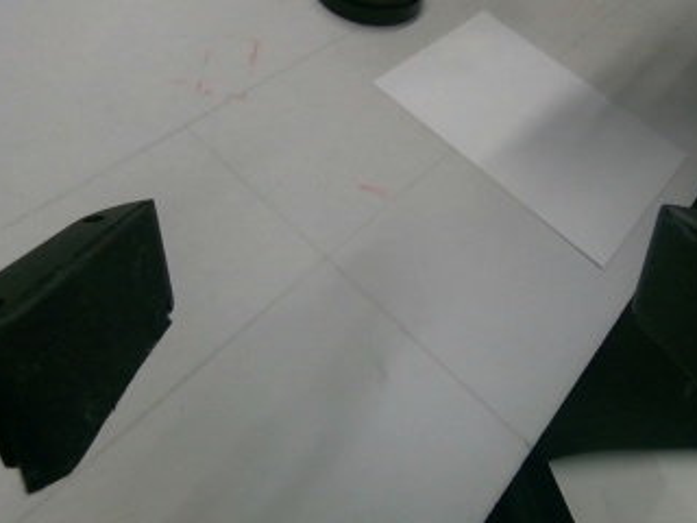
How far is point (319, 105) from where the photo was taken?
237 mm

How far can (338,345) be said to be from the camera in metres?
0.181

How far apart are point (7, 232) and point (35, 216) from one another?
0.011 m

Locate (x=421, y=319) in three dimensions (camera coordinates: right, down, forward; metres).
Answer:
(0.030, 0.023, 0.190)

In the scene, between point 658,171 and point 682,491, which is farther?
point 658,171

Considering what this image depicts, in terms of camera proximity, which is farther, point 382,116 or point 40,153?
point 382,116

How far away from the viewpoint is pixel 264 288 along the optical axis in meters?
0.188

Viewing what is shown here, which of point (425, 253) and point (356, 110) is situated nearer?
point (425, 253)

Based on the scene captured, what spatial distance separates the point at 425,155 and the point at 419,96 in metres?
0.040

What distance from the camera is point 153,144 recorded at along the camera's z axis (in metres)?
0.213

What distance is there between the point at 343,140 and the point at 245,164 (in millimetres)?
48

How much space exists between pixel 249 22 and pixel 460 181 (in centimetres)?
14.5

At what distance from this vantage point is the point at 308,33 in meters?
0.261

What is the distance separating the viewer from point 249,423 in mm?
164

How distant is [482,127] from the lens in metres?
0.245

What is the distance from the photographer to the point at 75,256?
0.216 feet

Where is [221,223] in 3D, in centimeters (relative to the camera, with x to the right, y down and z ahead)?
(-5.3, -1.6, 19.9)
